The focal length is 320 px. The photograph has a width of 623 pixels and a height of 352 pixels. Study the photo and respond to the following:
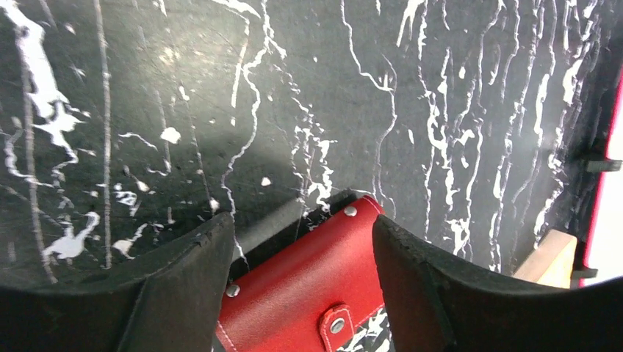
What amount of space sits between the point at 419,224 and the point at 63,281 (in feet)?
0.69

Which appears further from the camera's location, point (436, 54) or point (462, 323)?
point (436, 54)

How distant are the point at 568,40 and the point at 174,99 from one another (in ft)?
1.10

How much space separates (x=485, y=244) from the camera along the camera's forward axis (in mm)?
296

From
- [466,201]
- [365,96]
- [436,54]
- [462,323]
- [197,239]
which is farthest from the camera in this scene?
[466,201]

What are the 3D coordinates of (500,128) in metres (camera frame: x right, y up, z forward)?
(0.159, 0.041, 0.256)

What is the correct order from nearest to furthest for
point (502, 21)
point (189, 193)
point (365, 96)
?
point (189, 193) → point (365, 96) → point (502, 21)

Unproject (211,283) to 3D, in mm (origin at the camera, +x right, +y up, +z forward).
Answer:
(-34, -38, 114)

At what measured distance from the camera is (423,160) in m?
0.21

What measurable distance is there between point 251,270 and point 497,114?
221 millimetres

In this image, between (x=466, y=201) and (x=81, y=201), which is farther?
(x=466, y=201)

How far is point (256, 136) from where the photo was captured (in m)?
0.15

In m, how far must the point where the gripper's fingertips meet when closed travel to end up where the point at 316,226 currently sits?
0.03

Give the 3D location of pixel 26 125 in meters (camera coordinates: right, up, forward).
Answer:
(-0.092, 0.018, 0.103)

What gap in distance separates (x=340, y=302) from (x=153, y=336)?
0.12m

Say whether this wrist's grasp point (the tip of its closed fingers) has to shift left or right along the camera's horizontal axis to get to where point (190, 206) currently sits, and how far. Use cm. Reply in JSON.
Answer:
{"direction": "left", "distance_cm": 4.8}

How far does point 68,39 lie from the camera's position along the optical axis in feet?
0.34

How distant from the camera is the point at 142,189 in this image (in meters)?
0.13

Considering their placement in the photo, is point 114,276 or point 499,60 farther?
point 499,60

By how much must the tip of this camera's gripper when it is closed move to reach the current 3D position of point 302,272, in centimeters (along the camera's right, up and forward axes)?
(0.1, -2.9, 0.9)

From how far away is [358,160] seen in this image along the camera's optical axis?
0.18 metres

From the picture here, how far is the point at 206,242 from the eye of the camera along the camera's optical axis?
4.23 inches

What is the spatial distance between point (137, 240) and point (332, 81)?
0.12 m

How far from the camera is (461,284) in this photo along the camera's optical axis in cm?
6.5

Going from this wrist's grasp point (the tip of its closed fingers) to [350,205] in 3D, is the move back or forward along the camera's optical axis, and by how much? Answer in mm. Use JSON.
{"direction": "forward", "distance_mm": 31}

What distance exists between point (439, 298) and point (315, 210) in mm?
108

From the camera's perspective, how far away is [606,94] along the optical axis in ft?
1.16
